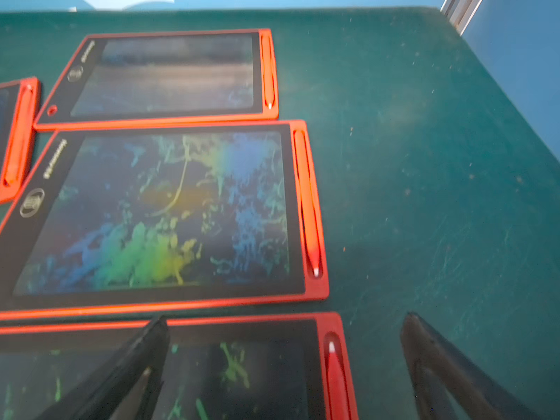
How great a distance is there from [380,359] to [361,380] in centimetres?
1.6

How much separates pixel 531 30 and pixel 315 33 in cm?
22.7

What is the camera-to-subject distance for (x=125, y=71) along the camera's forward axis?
262 mm

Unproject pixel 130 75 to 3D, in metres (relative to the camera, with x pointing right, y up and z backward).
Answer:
(-0.168, 0.141, -0.258)

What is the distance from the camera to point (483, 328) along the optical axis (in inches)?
6.02

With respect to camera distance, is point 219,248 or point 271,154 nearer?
point 219,248

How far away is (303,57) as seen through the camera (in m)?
0.285

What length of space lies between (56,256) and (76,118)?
0.445ft

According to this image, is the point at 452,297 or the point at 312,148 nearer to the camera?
the point at 452,297

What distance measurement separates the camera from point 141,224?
0.177m

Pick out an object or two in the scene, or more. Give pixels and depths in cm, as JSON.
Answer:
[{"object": "stylus", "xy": [334, 375], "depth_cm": 13.8}]

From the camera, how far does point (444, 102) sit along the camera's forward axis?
0.834 ft

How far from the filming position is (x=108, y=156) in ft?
0.673

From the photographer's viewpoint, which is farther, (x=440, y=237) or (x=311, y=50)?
(x=311, y=50)

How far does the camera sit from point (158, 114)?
0.231 metres

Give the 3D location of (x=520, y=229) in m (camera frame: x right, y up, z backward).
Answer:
(0.187, -0.014, -0.186)

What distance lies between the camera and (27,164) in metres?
0.198

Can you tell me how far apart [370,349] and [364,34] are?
13.82 inches
